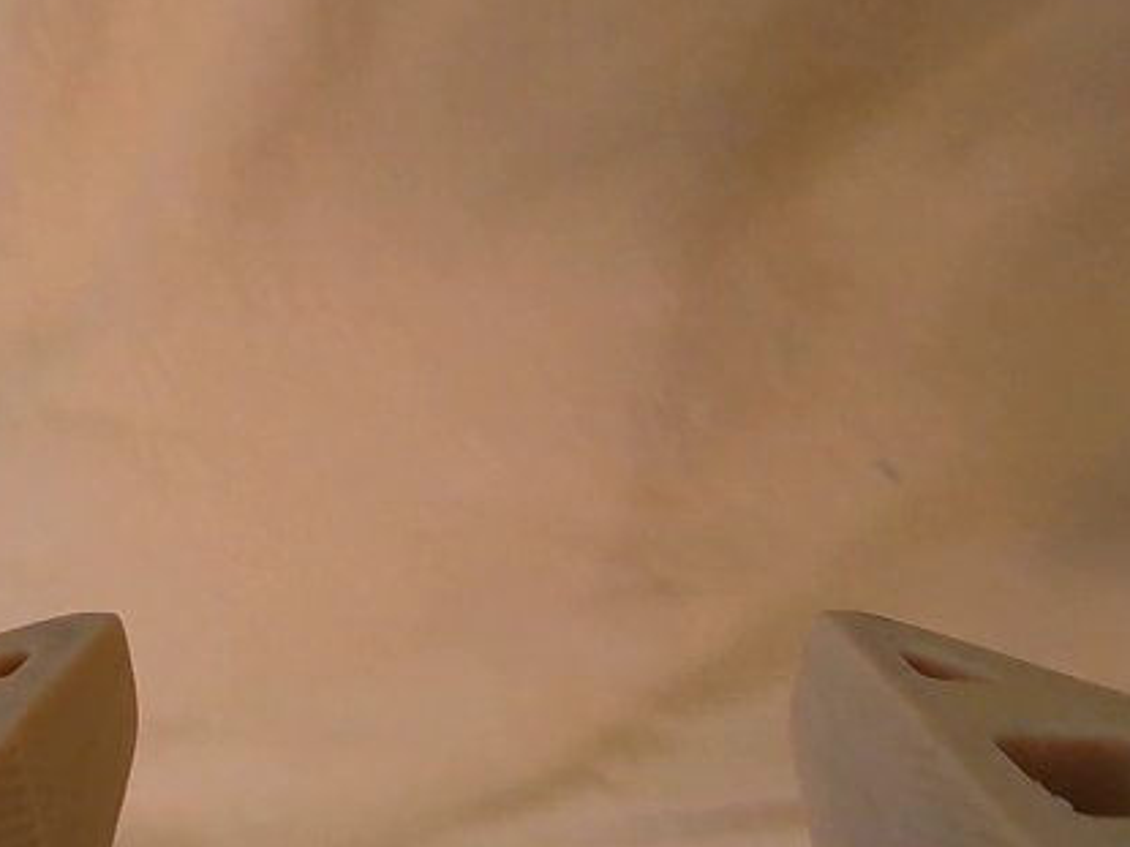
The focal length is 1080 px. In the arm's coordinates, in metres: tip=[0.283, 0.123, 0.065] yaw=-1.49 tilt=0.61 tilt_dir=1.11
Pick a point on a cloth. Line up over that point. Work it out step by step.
Cloth: pixel (464, 178)
Going straight down, the gripper lands at: (677, 481)
Offset right in the image: about -0.031 m
Offset up in the image: about 0.039 m
Image right, in the arm's axes = (cos(yaw), sin(yaw)) = (cos(-1.49), sin(-1.49)) = (0.081, -0.997)
Image up, in the arm's axes = (-sin(yaw), cos(yaw)) = (0.997, 0.081)
Move = offset right * image right + offset up * image up = -0.031 * (0.081, -0.997) + 0.039 * (0.997, 0.081) = (0.036, 0.034) m
New position = tip + move = (0.283, 0.123) + (0.036, 0.034) = (0.319, 0.157) m
Length of the move = sqrt(0.036^2 + 0.034^2) = 0.050 m
Lined up already (within 0.02 m)? 0.050 >= 0.02, so no
